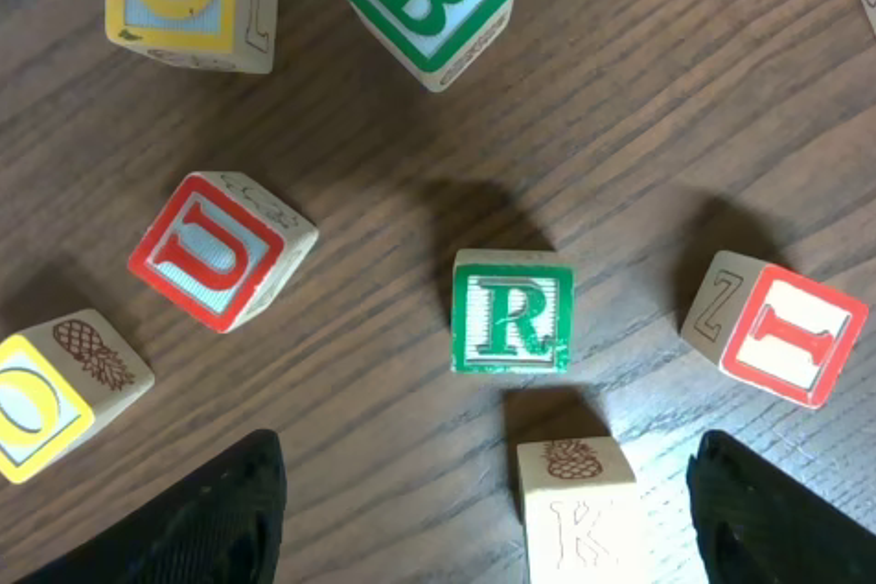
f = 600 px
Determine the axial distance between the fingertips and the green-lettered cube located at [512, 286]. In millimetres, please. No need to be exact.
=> 58
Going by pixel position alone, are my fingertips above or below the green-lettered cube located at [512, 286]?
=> below
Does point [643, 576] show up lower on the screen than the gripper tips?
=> yes
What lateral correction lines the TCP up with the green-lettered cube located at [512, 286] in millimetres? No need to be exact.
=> right by 8
